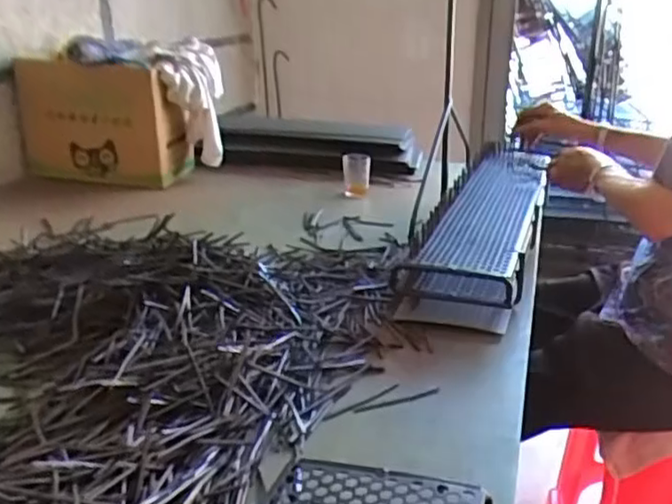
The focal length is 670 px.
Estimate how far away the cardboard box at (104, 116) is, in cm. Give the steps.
Edge pixels: (20, 128), (194, 147)
Real size ≈ 36.3 cm
Apparent size = √((194 - 20)² + (147 - 128)²) = 175 px
Depth = focal length · real size / apparent size = 670 · 36.3 / 175 = 139.0 cm
